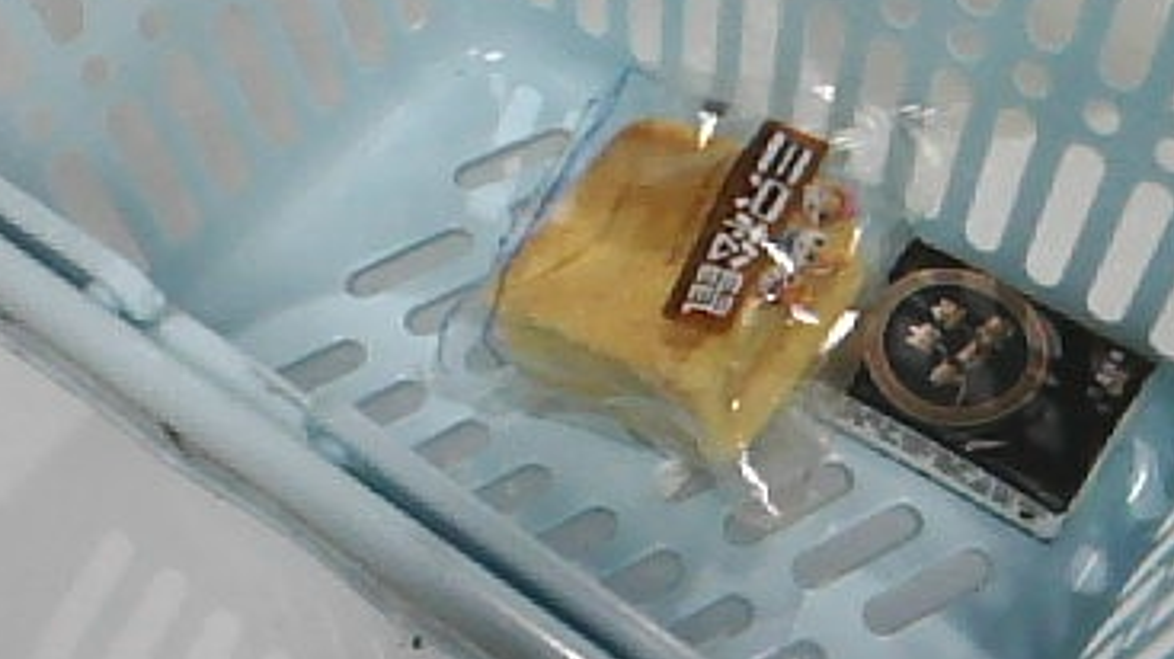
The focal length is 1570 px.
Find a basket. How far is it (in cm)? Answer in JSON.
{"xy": [187, 17], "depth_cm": 39.0}
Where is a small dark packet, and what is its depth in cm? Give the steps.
Pixel: (990, 391)
Edge pixels: (862, 323), (1098, 451)
Size in the image = sqrt((1098 - 862)^2 + (451 - 323)^2) = 268 px
Actual size: about 6.9 cm
Depth = focal length * actual size / size in the image = 1570 * 6.9 / 268 = 40.4 cm
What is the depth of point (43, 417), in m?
0.44
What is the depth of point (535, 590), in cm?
21.6
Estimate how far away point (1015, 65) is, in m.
0.38
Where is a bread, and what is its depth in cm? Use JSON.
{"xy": [593, 321], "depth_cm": 38.6}
